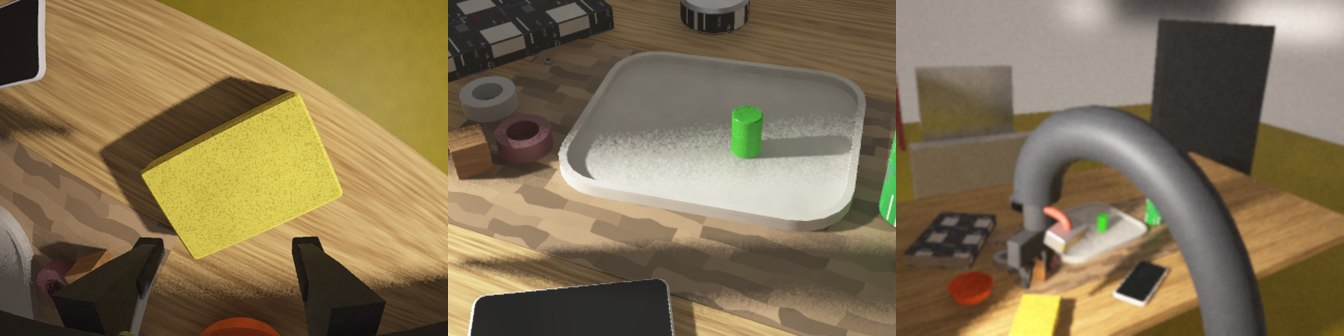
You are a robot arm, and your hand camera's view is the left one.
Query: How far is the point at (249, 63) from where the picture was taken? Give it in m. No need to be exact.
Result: I'd say 0.19 meters.
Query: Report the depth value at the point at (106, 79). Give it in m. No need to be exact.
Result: 0.21 meters from the camera.
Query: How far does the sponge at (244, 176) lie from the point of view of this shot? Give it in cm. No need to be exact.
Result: About 18 centimeters from the camera.
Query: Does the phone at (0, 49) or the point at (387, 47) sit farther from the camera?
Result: The point at (387, 47) is the more distant one.
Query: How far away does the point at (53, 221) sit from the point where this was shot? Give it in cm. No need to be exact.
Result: The point at (53, 221) sits about 25 centimeters away.
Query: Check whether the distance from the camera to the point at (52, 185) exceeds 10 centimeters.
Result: yes
